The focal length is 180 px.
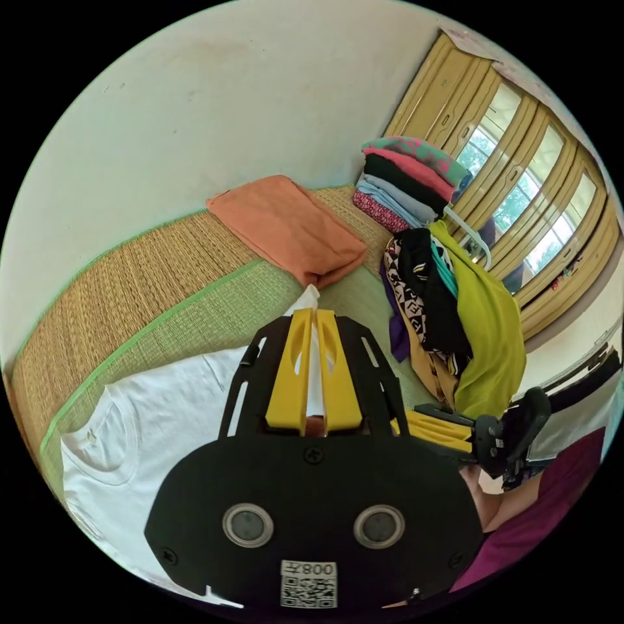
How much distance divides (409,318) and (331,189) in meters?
0.749

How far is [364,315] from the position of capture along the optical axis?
1.374 feet

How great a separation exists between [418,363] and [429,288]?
180 mm

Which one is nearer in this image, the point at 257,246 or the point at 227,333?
the point at 227,333

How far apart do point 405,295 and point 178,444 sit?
0.539 m

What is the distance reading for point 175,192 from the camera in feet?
1.077

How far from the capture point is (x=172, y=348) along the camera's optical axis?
0.817ft

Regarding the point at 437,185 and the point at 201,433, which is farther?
the point at 437,185

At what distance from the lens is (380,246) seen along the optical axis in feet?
2.015

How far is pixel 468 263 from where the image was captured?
1.129ft

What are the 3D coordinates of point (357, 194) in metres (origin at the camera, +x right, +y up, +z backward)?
(0.194, 0.549, -0.699)

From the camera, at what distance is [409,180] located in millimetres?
550

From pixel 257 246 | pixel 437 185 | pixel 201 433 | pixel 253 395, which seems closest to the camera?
pixel 253 395

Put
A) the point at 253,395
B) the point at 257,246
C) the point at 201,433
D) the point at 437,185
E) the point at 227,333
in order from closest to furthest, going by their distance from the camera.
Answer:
1. the point at 253,395
2. the point at 201,433
3. the point at 227,333
4. the point at 257,246
5. the point at 437,185

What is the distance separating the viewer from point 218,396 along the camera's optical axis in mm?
239

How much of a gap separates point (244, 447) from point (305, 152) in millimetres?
858

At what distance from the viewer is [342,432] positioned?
0.061 meters

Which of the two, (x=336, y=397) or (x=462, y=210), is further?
(x=462, y=210)

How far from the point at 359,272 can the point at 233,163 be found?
19.90 inches

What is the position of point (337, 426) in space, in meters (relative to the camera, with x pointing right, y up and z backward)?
(0.009, -0.040, -0.061)

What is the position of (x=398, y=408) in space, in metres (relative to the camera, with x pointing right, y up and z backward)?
(0.035, -0.037, -0.065)

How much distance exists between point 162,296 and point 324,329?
35.0 centimetres

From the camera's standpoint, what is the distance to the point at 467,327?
1.040 ft
